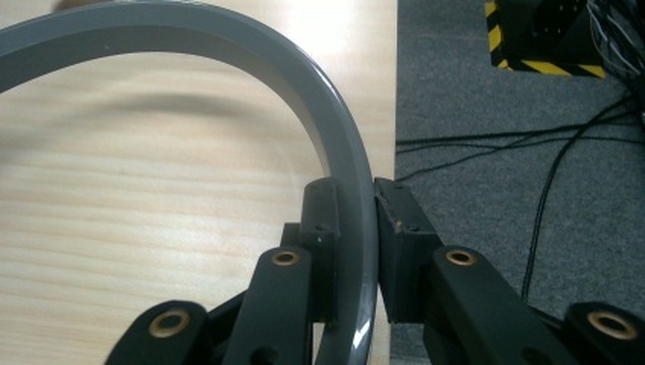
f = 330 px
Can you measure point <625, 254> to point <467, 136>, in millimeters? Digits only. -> 471
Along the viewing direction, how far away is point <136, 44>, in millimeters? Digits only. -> 170
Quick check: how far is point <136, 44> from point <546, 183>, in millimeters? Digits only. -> 1004
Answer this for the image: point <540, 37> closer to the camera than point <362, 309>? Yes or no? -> No
